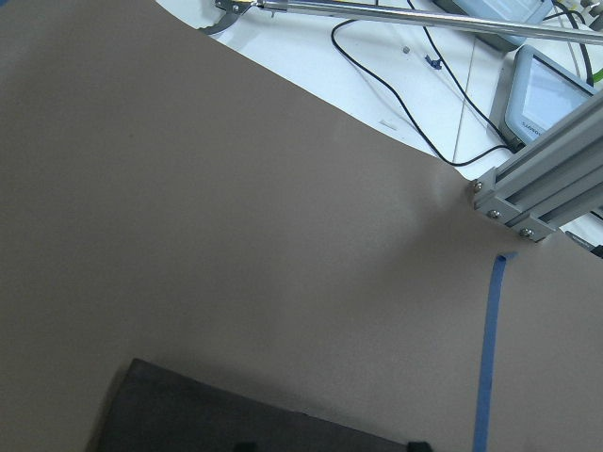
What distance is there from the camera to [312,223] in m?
0.295

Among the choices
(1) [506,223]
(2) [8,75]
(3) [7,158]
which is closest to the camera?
(3) [7,158]

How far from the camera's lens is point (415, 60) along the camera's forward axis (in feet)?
1.977

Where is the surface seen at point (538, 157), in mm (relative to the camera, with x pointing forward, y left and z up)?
(302, -163, 49)

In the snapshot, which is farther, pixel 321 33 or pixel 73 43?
pixel 321 33

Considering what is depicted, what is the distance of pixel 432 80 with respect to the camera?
598 mm

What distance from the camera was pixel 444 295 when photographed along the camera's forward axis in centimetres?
30.9

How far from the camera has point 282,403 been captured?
23.6 cm

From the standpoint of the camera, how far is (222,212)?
27.4 centimetres

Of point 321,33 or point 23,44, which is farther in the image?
point 321,33

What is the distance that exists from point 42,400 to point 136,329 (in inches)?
1.98

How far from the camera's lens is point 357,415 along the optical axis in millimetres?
248

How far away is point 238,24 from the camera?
1.664ft

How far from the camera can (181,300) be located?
241 millimetres

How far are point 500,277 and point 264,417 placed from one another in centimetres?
21.1

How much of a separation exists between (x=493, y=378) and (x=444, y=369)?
39 millimetres

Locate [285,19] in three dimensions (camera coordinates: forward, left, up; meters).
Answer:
(0.542, 0.020, 0.259)

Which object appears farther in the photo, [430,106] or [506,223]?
[430,106]

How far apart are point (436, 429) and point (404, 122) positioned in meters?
0.374

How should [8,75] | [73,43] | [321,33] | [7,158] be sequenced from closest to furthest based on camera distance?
[7,158]
[8,75]
[73,43]
[321,33]

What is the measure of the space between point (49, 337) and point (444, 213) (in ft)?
0.904

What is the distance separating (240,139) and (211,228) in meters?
0.073

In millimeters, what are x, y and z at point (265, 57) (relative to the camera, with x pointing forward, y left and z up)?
(498, 42, 194)
